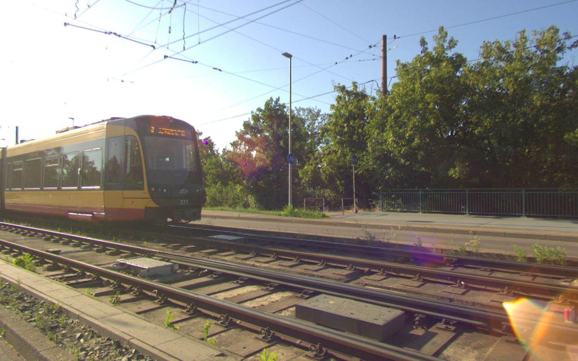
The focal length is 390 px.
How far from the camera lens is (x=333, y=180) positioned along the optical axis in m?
26.6

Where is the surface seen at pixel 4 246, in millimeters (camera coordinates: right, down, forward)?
(-6820, 1534, 9207)

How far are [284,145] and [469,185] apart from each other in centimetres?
1458

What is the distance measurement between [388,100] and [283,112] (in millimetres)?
15824

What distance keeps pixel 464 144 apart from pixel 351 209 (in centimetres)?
796

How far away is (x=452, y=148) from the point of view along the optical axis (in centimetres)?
1932

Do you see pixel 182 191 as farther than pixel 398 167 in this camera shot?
No

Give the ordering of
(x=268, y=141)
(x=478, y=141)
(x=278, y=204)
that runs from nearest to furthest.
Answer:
(x=478, y=141) → (x=278, y=204) → (x=268, y=141)

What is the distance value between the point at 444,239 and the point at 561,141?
33.5ft

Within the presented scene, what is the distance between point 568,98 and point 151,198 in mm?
20164

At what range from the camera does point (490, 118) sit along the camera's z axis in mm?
18602

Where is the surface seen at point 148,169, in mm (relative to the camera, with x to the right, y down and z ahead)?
(-4029, -308, 11014)

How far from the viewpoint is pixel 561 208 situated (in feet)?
66.4

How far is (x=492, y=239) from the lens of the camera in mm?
11255

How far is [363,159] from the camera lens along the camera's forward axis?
79.6ft

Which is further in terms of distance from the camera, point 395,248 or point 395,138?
point 395,138

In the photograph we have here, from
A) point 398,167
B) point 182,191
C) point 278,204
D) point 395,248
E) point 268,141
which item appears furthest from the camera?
point 268,141

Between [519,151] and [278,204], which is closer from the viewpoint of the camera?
[519,151]

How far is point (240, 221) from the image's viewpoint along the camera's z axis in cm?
1859

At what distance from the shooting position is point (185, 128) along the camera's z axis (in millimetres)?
11415

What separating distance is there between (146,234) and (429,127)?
14.0 metres

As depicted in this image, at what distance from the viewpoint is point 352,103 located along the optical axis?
26642 mm

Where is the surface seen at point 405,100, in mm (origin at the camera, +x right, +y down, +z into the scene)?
(6156, -4111, 20580)
